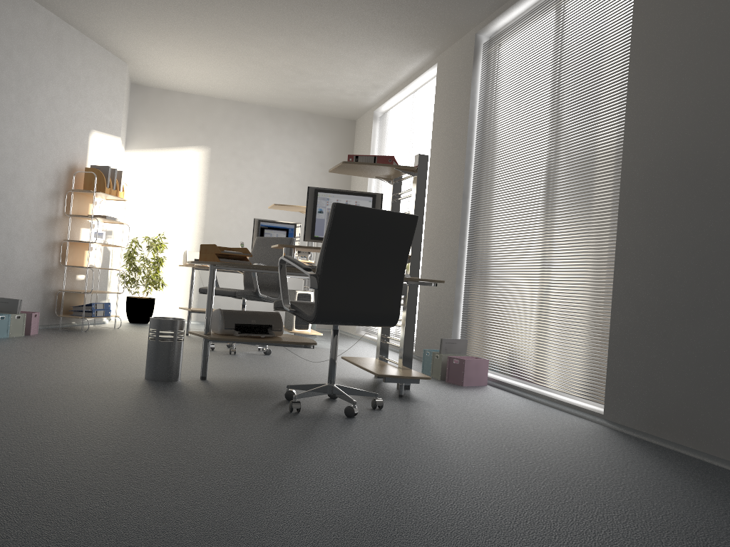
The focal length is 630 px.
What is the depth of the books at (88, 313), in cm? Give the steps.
Endpoints: (71, 314), (110, 313)
Real size ≈ 39.7 cm
Size in the image = √((110 - 71)² + (314 - 313)²) = 39 px
Distance from the camera = focal length · real size / size in the image = 630 · 39.7 / 39 = 641.3 cm
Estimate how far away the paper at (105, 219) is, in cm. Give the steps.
Endpoints: (87, 217), (120, 220)
Real size ≈ 34.2 cm
Size in the image = √((120 - 87)² + (220 - 217)²) = 33 px
Distance from the camera = focal length · real size / size in the image = 630 · 34.2 / 33 = 652.9 cm
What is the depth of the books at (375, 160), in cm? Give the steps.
Endpoints: (347, 158), (396, 160)
Real size ≈ 34.1 cm
Size in the image = √((396 - 347)² + (160 - 158)²) = 49 px
Distance from the camera = focal length · real size / size in the image = 630 · 34.1 / 49 = 438.4 cm
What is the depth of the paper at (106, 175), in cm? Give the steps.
Endpoints: (90, 165), (109, 187)
Real size ≈ 29.4 cm
Size in the image = √((109 - 90)² + (187 - 165)²) = 29 px
Distance from the camera = focal length · real size / size in the image = 630 · 29.4 / 29 = 638.7 cm
